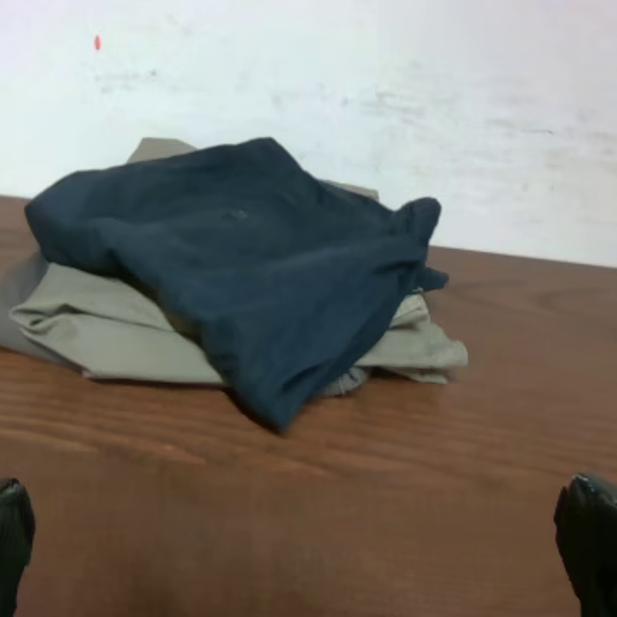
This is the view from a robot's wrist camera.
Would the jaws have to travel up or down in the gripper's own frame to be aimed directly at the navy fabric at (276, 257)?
down
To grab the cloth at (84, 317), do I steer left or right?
left
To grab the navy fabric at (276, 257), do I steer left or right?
left
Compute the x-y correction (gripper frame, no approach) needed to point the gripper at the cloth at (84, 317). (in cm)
13.7 cm to the left, 9.1 cm down
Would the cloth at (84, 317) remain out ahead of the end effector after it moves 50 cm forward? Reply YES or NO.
NO
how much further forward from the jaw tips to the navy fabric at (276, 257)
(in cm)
30.4 cm
